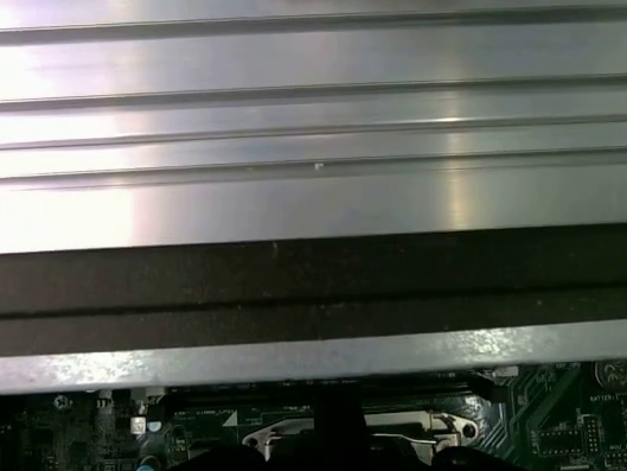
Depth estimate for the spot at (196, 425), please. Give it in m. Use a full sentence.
The spot at (196, 425) appears at a camera distance of 0.203 meters.
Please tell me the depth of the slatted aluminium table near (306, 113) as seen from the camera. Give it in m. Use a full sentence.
The camera sees the slatted aluminium table near (306, 113) at a depth of 0.248 meters.
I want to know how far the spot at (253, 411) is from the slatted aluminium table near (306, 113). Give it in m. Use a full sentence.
Between the spot at (253, 411) and the slatted aluminium table near (306, 113), the distance is 0.149 meters.
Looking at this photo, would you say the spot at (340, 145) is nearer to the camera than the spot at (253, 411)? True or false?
false
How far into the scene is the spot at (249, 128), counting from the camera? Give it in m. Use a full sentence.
The camera depth at the spot at (249, 128) is 0.246 meters.
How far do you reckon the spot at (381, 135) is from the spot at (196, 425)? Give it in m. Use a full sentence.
The actual distance between the spot at (381, 135) and the spot at (196, 425) is close to 0.167 meters.
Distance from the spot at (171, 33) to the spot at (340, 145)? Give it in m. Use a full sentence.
A straight line from the spot at (340, 145) to the spot at (171, 33) would be 0.109 meters long.
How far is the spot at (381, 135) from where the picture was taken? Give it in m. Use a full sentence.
The estimated depth of the spot at (381, 135) from the camera is 0.249 meters.
